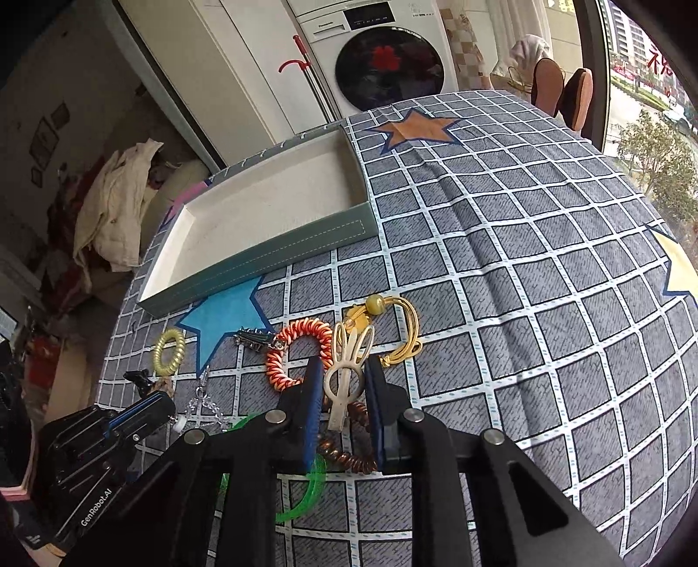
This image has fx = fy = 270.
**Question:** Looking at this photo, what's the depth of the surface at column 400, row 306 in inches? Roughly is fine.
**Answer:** 7 inches.

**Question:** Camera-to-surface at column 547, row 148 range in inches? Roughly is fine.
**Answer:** 8 inches.

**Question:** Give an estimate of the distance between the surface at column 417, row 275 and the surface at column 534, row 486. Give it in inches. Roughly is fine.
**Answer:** 6 inches.

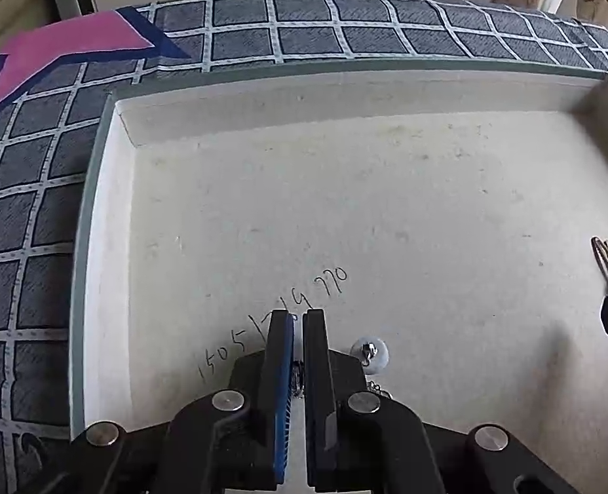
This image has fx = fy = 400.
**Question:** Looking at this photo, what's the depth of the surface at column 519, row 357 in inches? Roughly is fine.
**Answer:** 5 inches.

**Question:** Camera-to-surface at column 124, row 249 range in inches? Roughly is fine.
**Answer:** 6 inches.

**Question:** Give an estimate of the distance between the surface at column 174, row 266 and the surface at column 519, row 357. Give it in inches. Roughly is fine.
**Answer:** 5 inches.

